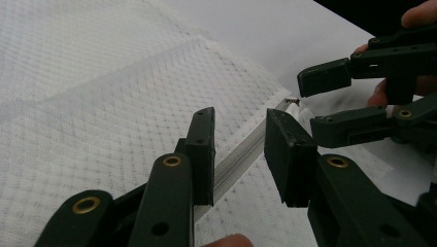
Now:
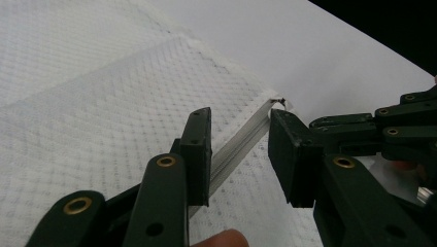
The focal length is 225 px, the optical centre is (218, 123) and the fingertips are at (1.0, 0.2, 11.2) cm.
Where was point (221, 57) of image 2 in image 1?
[237, 56]
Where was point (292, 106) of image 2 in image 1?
[305, 106]
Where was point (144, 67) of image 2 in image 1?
[159, 69]
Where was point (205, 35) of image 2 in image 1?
[221, 36]
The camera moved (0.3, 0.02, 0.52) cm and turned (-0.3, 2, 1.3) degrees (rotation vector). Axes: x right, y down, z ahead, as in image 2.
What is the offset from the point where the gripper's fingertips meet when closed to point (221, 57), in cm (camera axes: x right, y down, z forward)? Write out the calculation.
In image 1: (237, 56)
Lens distortion: small
Corrected for the turn = (237, 56) rotated by (0.3, -2, -1.3) degrees = (228, 55)
Disparity in x = 228 − 221 = 7 px, too small to triangulate
Depth ≈ 20.9 cm
Right of the camera = (x − centre x) × depth ÷ focal length = (221 − 218) × 20.9 ÷ 225 = 0.3 cm
Down from the camera = (y − centre y) × depth ÷ focal length = (57 − 123) × 20.9 ÷ 225 = -6.1 cm
From the fingertips = (right, down, depth) − fingertips = (0.3, -6.1, 20.9) − (1.0, 0.2, 11.2) = (-0.7, -6.3, 9.7) cm
Between the fingers? no
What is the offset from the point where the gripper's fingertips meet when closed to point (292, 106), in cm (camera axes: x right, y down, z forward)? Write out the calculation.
In image 1: (305, 106)
Lens distortion: small
Corrected for the turn = (305, 106) rotated by (0.3, -2, -1.3) degrees = (296, 103)
Disparity in x = 296 − 292 = 4 px, too small to triangulate
Depth ≈ 19.4 cm
Right of the camera = (x − centre x) × depth ÷ focal length = (292 − 218) × 19.4 ÷ 225 = 6.4 cm
Down from the camera = (y − centre y) × depth ÷ focal length = (106 − 123) × 19.4 ÷ 225 = -1.5 cm
From the fingertips = (right, down, depth) − fingertips = (6.4, -1.5, 19.4) − (1.0, 0.2, 11.2) = (5.4, -1.7, 8.2) cm
Between the fingers? no
